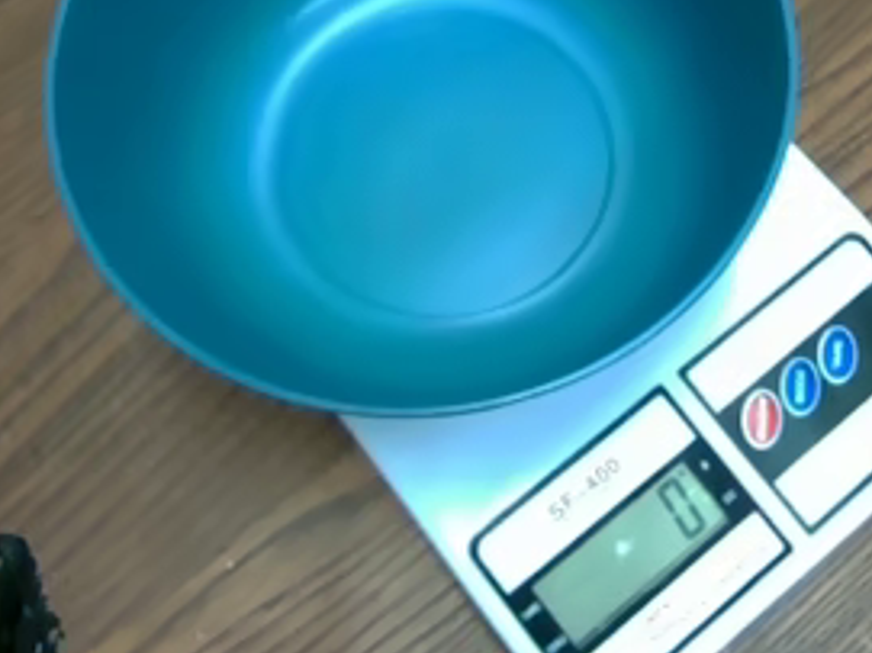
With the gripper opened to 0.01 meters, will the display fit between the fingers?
Nope.
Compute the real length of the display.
Best guess, 0.052 meters.
